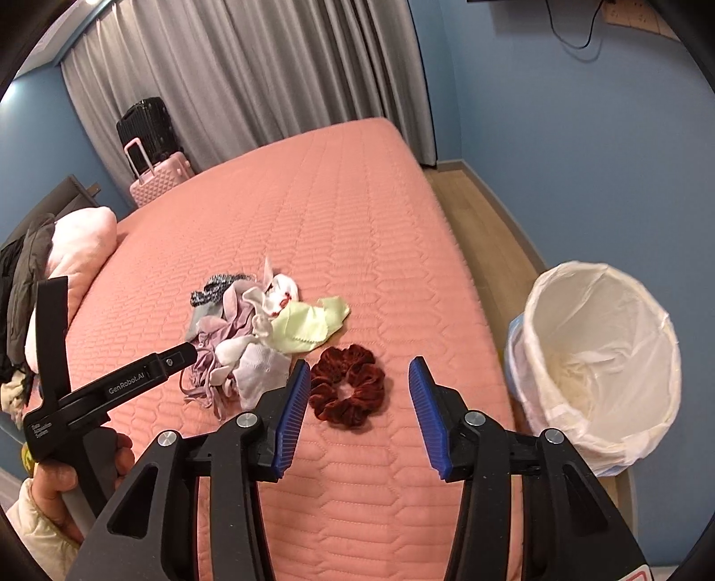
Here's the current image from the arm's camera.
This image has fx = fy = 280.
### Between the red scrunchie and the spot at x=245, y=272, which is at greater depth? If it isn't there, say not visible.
spot at x=245, y=272

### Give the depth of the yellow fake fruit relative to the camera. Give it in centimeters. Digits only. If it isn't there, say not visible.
not visible

